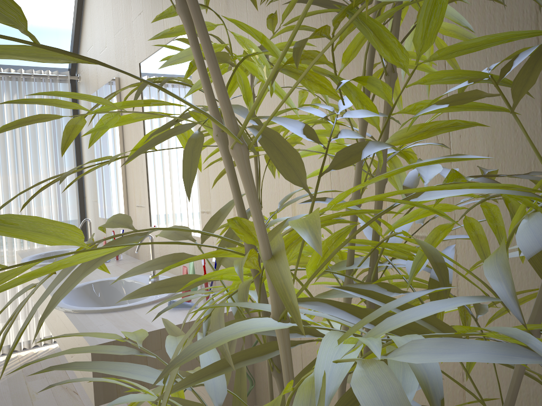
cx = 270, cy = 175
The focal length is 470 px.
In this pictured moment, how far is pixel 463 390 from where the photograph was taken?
36.6 inches

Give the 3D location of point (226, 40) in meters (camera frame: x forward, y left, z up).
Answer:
(1.65, 0.16, 0.47)

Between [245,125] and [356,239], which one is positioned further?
[356,239]

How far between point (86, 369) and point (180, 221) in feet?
5.84

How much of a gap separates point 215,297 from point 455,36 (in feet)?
4.59

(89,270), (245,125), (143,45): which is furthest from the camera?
(143,45)

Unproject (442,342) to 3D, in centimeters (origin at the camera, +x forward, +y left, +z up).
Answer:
(20, -7, -7)

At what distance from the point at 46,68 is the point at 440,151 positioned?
11.7 ft

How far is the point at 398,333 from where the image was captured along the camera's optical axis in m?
0.38

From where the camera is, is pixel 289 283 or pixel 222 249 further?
pixel 222 249

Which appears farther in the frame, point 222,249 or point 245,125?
point 222,249

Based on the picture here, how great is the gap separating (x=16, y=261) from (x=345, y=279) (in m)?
3.47

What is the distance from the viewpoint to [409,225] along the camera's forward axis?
51cm

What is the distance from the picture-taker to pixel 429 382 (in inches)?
7.7

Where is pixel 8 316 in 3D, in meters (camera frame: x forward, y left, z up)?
(3.39, 1.90, -1.03)

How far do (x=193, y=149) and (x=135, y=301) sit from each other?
71.8 inches

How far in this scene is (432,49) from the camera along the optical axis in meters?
0.62

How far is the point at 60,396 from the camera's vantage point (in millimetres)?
2727

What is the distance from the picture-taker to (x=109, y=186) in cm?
304

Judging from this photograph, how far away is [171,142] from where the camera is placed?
7.09ft

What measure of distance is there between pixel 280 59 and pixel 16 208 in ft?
12.3

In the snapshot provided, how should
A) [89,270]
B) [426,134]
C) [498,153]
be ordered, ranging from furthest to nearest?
[498,153]
[426,134]
[89,270]

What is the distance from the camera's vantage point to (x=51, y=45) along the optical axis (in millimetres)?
12774
